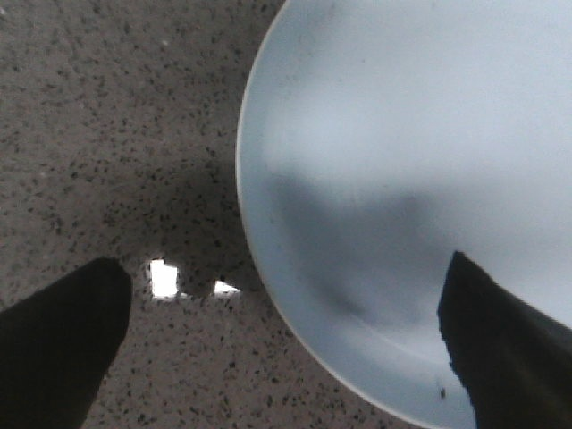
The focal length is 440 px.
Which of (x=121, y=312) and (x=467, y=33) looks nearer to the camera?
(x=121, y=312)

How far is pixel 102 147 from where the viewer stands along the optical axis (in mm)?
164

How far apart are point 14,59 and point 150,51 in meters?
0.051

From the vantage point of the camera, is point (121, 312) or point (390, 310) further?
point (390, 310)

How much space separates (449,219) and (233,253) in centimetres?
8.1

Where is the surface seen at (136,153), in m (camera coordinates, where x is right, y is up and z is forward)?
(-0.056, 0.015, 0.164)

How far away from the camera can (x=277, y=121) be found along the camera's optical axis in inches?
6.08

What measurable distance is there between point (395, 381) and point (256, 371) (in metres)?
0.051

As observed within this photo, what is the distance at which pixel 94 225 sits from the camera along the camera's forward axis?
165 millimetres

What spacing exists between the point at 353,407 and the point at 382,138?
101mm

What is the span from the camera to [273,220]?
15.9cm

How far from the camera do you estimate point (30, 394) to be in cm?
6.8

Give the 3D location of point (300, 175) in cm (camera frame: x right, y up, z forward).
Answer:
(0.5, 0.7, 16.1)

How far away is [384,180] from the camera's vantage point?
0.162 metres

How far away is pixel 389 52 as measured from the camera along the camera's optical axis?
0.525 ft

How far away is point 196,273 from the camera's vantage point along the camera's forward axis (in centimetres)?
16.5

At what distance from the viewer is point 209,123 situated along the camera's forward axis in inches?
6.43

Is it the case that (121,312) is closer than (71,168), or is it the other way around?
(121,312)

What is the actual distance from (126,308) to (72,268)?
0.272ft

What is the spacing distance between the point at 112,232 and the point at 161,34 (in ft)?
0.249

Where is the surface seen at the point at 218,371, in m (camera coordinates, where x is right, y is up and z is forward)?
(-0.026, -0.067, 0.167)
